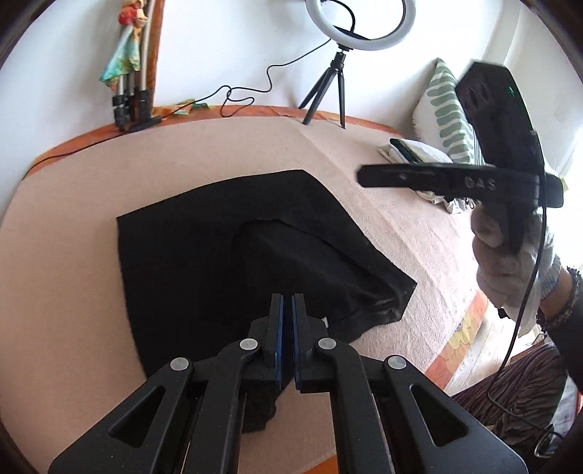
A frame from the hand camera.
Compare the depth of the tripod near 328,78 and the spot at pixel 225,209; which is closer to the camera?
spot at pixel 225,209
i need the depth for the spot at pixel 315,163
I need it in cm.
34.0
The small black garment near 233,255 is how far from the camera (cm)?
19.1
